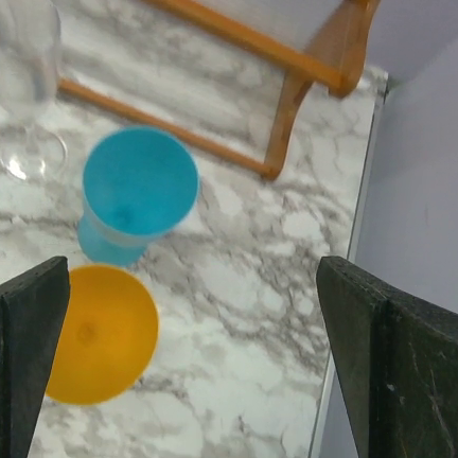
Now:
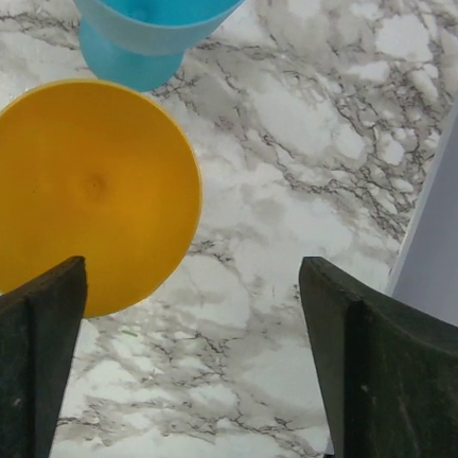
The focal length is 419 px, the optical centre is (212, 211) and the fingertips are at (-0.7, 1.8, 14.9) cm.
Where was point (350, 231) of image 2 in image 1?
[279, 369]
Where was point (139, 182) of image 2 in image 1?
[119, 326]
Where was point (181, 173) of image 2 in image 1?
[146, 318]
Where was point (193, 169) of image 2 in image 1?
[155, 317]
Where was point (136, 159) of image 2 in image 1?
[118, 310]
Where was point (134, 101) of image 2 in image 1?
[114, 272]
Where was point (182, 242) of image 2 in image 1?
[143, 367]
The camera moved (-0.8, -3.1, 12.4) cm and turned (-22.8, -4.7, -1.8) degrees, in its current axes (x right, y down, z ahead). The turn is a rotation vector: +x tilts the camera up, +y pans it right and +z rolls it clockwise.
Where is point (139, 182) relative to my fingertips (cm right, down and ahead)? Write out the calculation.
Match in image 1: (119, 326)
Lens distortion: small
With the camera's turn undone = (119, 326) rotated by (22.8, 4.7, 1.8) degrees = (156, 153)
Disparity in y = 153 - 182 = -29 px
Pixels from centre = 153 - 211 = -58 px
Depth = (focal length · move down - pixels from centre · move ahead) / disparity = (419 · (-3.1) - (-58) · 12.4) / (-29) = (-1298.9 - (-719.2)) / (-29) = -579.7 / (-29) = 20.0 cm
Right of the camera = (x - centre x) · depth / focal length = (139 - 212) · 20.0 / 419 = -3.5 cm
Down from the camera = (y - centre y) · depth / focal length = (182 - 211) · 20.0 / 419 = -1.4 cm
Offset = (right, down, depth) - fingertips = (-3.5, -1.4, 20.0) - (-0.7, 1.8, 14.9) = (-2.8, -3.2, 5.1) cm
Would closing now pinch that exact spot? no
